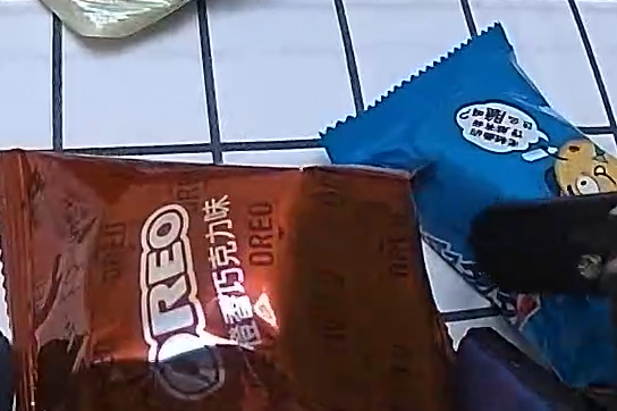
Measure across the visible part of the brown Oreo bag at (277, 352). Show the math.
True span ≈ 7.1 cm
Endpoints: (17, 362), (449, 347)
Span in the image = √((449 − 17)² + (362 − 347)²) = 432 px
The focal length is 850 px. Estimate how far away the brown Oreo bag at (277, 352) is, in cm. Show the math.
Depth = focal length × true span ÷ span in the image = 850 × 7.1 ÷ 432 = 14.0 cm
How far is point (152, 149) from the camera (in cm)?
20.4
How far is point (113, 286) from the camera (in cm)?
13.4
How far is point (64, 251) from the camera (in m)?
0.140
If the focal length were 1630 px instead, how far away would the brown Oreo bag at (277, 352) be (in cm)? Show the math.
Depth = focal length × true span ÷ span in the image = 1630 × 7.1 ÷ 432 = 26.8 cm
